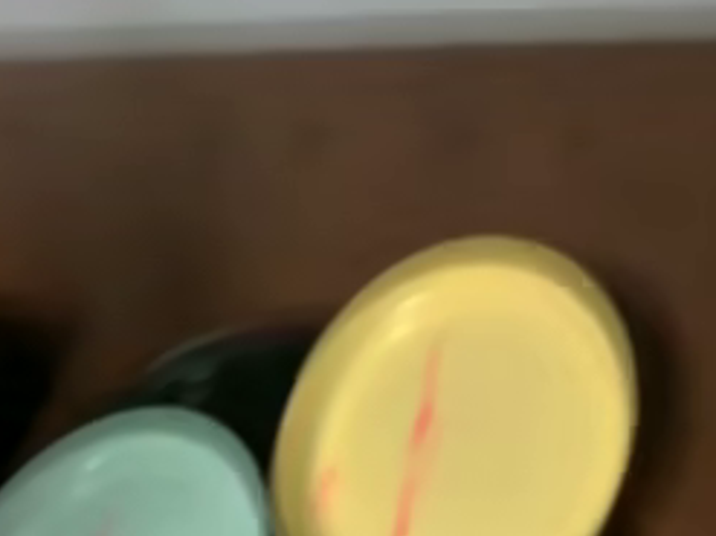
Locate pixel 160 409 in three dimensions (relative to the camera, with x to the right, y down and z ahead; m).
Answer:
(-0.105, 0.079, 0.541)

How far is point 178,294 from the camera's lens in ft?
2.026

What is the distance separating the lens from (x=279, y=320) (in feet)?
1.868

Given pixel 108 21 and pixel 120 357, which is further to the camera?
pixel 108 21

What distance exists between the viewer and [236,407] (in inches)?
21.09

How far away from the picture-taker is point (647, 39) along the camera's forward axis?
0.593m

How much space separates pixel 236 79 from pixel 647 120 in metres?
0.324

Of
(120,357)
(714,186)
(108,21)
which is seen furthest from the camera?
(108,21)

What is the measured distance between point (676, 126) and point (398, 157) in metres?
0.178

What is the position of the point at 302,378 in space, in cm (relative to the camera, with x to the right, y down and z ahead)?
(-2.6, 5.7, 48.8)

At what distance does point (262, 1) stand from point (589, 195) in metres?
0.307

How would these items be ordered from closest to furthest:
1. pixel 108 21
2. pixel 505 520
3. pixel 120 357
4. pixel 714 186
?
1. pixel 505 520
2. pixel 714 186
3. pixel 120 357
4. pixel 108 21

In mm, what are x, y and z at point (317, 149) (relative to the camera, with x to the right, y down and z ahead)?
(-23, -79, 654)

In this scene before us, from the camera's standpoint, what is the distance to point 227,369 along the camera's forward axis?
545mm

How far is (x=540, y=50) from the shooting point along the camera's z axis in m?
0.627

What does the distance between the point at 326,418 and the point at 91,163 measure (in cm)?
35.0

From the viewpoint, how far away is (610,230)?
20.09 inches

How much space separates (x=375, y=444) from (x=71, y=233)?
1.082ft

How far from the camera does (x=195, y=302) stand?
60.7 centimetres

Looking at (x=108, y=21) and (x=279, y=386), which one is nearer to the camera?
(x=279, y=386)

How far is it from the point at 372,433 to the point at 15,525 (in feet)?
0.675

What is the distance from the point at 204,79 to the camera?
2.478 ft

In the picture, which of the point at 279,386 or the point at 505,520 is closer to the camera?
the point at 505,520
